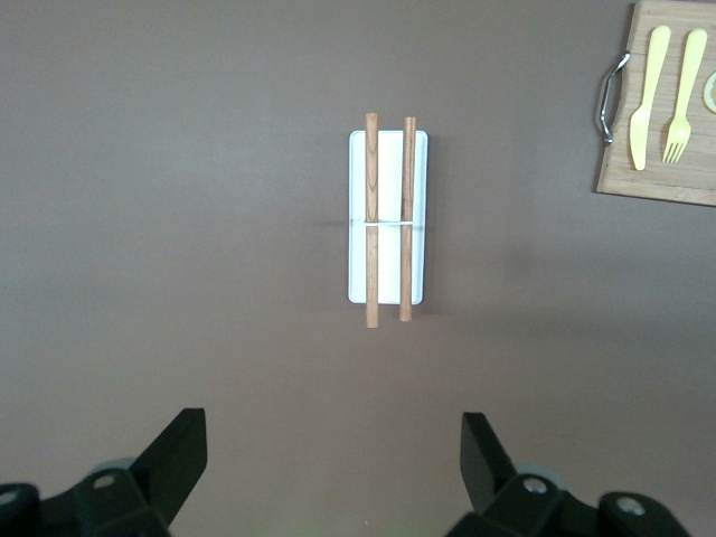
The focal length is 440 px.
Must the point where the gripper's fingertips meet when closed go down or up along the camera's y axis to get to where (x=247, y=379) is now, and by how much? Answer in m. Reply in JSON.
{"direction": "down", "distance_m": 0.104}

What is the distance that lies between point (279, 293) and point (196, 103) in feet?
0.973

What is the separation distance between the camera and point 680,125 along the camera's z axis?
0.555 meters

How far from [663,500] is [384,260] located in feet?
1.857

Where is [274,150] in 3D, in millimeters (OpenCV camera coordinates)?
(-124, -175, 617)

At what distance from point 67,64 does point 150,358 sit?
1.471ft

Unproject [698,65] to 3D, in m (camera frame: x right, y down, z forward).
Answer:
(0.426, -0.263, 0.545)

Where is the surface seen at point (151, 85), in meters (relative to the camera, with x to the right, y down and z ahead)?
(-0.300, -0.268, 0.614)

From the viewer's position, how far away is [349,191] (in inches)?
24.33

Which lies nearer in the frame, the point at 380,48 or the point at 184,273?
the point at 380,48

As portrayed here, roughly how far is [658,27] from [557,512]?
26.17 inches

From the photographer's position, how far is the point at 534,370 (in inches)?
25.15

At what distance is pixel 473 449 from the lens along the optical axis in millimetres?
134

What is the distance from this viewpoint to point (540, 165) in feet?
1.947

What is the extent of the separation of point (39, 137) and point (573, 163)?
77.0 centimetres

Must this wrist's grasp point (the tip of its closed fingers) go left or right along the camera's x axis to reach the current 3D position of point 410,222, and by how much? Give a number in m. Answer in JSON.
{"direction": "right", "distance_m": 0.068}

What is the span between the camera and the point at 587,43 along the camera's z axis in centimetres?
56.5

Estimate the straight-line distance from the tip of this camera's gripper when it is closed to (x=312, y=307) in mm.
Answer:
488

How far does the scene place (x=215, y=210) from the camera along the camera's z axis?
636 millimetres

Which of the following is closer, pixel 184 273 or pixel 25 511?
pixel 25 511

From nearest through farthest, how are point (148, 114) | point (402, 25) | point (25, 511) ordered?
point (25, 511) → point (402, 25) → point (148, 114)

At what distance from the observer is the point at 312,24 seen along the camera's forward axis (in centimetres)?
58.6

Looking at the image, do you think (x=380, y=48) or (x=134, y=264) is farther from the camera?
(x=134, y=264)

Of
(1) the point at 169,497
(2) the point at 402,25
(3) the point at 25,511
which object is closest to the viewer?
(3) the point at 25,511

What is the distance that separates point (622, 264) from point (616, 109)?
0.211 metres

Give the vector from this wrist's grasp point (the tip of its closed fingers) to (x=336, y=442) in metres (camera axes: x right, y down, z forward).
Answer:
(-0.030, 0.204, 0.516)

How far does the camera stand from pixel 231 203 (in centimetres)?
63.3
